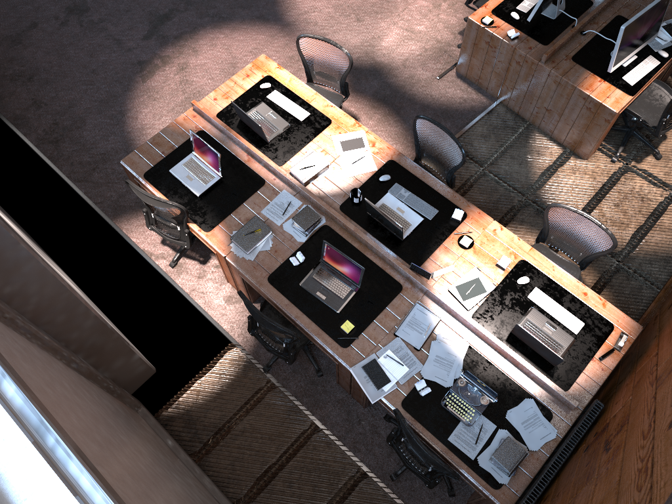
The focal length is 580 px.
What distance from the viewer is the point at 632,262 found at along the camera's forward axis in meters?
5.41

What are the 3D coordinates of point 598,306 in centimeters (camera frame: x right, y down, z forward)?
(200, 42, 442)

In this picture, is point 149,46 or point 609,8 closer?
point 609,8

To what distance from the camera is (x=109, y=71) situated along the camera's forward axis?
6.53 meters

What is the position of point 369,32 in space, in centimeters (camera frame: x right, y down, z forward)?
(39, -255, 677)

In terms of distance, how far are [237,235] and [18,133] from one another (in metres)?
3.18

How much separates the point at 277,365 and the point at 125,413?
1.37 m

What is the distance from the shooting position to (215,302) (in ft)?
17.2

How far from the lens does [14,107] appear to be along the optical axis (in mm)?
6304

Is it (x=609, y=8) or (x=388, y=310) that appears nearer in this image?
(x=388, y=310)

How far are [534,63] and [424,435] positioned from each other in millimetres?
3703

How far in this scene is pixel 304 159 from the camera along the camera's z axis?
500 cm

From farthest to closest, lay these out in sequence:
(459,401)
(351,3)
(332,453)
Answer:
(351,3)
(332,453)
(459,401)

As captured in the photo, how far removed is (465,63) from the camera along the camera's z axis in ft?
20.7

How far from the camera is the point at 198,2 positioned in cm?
703

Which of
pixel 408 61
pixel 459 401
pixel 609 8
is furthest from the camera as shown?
pixel 408 61

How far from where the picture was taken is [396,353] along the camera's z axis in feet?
14.0

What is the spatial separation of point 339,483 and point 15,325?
2.73 meters

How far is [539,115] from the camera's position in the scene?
19.7ft

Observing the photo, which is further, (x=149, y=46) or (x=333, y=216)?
(x=149, y=46)

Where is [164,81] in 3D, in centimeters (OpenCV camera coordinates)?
(-190, -189, 646)

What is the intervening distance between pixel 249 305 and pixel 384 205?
1439 millimetres

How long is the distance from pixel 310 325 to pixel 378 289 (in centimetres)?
60
